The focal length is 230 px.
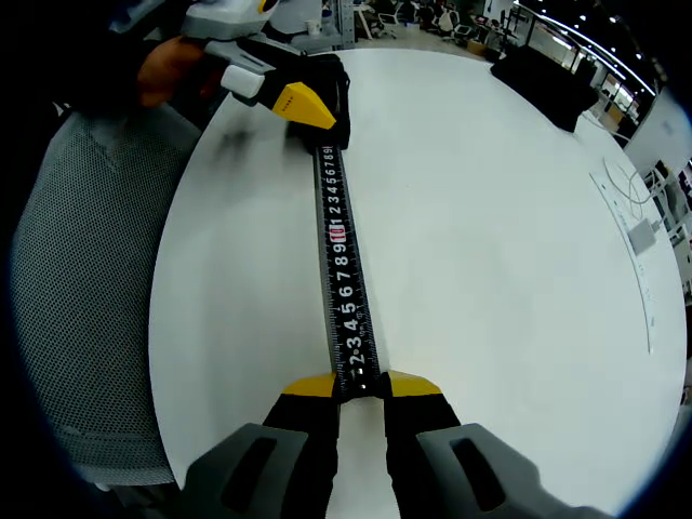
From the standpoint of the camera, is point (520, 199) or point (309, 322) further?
point (520, 199)

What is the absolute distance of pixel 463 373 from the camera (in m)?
0.122

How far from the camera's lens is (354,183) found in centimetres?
17.9

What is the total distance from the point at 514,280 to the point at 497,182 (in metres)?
0.099

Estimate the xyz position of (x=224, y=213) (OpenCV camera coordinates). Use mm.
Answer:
(-115, -46, 175)

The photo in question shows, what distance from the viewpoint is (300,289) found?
0.483 feet

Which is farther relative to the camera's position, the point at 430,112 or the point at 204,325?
the point at 430,112

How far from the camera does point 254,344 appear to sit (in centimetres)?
13.4

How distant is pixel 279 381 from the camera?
0.410ft

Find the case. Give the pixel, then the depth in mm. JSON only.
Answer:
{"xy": [328, 100], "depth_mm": 148}

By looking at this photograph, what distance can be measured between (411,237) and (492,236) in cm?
6.8

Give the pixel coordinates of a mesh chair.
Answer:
(98, 270)

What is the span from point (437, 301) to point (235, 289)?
139 mm

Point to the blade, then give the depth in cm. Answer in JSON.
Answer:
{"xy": [340, 277], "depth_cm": 13.3}

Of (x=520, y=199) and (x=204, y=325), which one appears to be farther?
(x=520, y=199)

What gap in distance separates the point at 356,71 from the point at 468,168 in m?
0.271

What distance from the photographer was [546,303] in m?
0.134

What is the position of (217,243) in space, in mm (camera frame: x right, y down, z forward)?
(-112, -18, 164)

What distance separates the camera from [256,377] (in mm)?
126

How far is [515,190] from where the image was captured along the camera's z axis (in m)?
0.175
